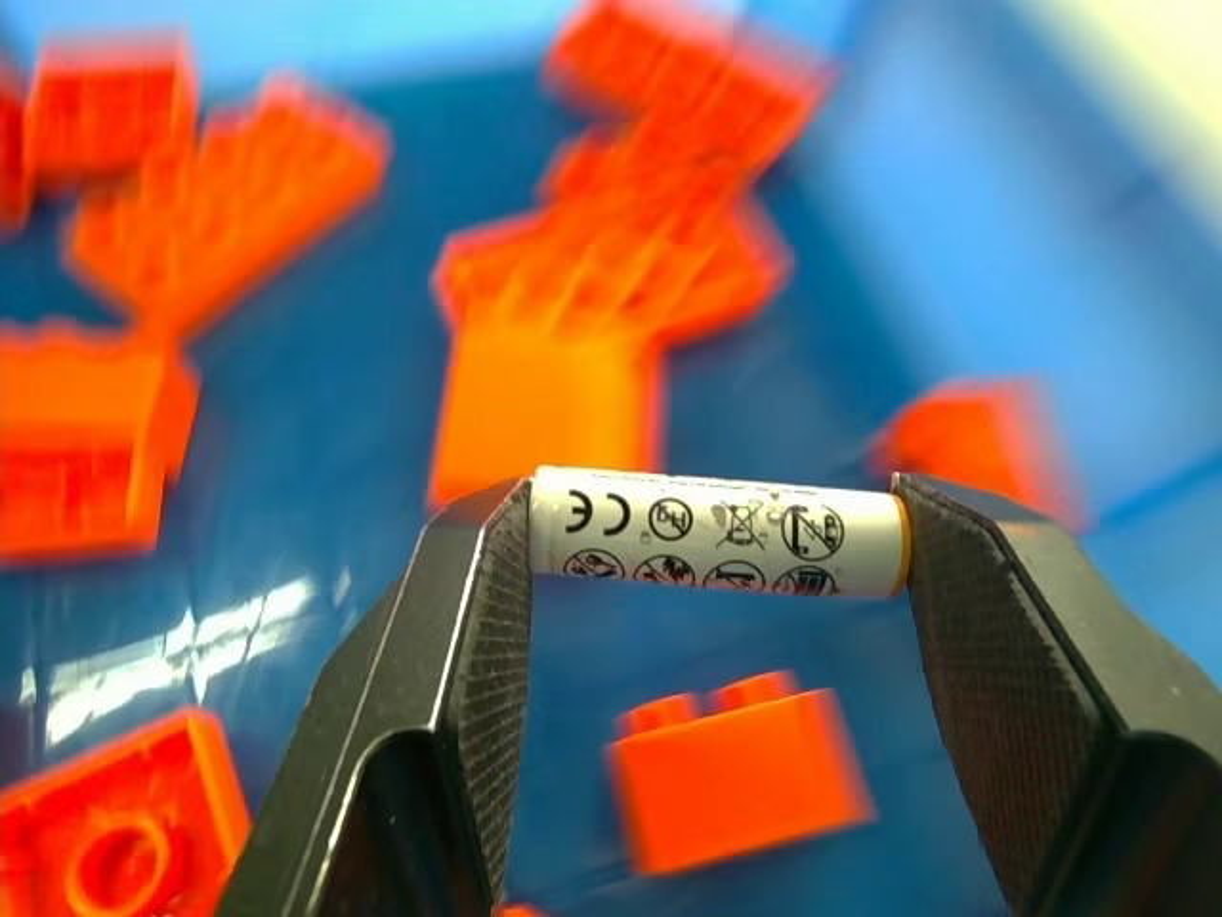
Can u tell how long the silver battery is About 4.8cm
Could you tell me whether the silver battery would fit into a gap 3cm wide? Answer yes or no. Yes
